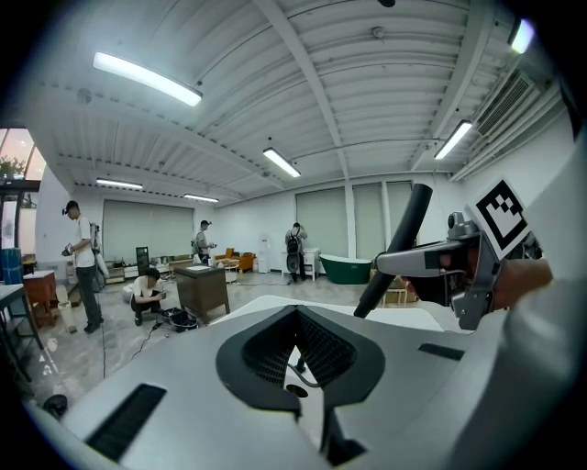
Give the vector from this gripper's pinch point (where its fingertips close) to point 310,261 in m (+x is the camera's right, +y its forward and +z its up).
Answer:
(0.459, 3.600, -0.637)

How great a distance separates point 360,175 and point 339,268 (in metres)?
2.515

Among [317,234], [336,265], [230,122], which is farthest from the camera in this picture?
[317,234]

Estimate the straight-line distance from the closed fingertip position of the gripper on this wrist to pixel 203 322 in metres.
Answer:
2.268

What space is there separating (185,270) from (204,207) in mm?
4782

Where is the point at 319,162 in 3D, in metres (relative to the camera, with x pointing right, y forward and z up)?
(0.647, 3.140, 1.793)

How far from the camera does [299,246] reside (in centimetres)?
340.8

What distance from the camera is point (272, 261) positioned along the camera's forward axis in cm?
481.8

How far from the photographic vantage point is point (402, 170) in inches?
113.16

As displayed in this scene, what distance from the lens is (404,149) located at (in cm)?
222.4

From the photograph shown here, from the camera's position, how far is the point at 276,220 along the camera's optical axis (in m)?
4.743

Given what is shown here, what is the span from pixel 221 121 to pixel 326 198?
3.291 m

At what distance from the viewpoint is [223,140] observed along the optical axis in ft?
6.793

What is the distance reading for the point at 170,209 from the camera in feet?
14.273

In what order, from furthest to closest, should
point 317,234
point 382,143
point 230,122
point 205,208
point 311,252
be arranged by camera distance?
point 205,208 > point 317,234 > point 311,252 > point 382,143 > point 230,122

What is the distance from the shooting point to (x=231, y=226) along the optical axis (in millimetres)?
5683

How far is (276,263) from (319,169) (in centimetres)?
331.5

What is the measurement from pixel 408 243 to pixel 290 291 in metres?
3.122

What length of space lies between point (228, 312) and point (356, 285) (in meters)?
2.783

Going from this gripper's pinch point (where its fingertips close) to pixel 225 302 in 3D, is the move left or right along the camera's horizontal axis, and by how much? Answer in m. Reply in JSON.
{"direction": "left", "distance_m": 1.060}

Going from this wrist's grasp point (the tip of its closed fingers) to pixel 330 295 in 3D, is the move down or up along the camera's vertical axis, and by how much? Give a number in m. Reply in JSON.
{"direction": "down", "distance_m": 1.180}

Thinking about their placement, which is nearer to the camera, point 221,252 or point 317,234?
point 317,234

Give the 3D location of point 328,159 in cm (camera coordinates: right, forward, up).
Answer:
(83.4, 295.8, 180.1)

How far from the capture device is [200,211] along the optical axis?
532.5 cm

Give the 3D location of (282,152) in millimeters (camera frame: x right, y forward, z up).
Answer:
(-239, 2687, 1771)

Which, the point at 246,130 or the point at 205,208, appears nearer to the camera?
the point at 246,130
